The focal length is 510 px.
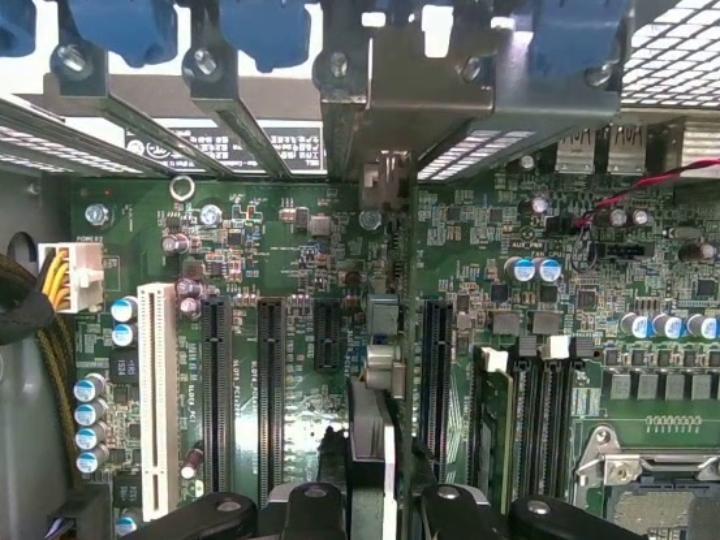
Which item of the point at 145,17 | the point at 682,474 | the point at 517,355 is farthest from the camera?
the point at 682,474

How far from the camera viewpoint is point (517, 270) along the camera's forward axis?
0.610ft

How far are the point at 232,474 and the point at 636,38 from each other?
0.18m

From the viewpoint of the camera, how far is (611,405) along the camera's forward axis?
0.20 m

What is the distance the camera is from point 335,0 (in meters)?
0.07

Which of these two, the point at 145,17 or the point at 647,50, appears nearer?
the point at 145,17

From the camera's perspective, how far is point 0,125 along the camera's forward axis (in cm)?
9.7

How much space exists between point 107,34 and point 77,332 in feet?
0.49

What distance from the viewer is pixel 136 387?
0.619ft

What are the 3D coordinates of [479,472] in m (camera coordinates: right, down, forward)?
(0.045, 0.076, 0.190)

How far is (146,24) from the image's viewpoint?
0.220ft

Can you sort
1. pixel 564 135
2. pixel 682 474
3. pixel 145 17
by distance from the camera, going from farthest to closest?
pixel 682 474
pixel 564 135
pixel 145 17

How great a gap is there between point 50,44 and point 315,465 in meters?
0.16

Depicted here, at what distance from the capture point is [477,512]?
98mm

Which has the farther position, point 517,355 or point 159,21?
point 517,355

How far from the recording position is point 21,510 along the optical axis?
165 mm

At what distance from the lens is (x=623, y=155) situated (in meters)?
0.18

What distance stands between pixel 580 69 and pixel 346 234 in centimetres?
12.0

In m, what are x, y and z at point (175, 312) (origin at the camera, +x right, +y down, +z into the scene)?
(-0.067, 0.016, 0.184)

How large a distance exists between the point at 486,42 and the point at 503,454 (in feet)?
0.45

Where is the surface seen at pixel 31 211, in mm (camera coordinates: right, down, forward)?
(-113, -20, 172)

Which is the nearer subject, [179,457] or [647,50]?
[647,50]

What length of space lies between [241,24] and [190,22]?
1.3 cm
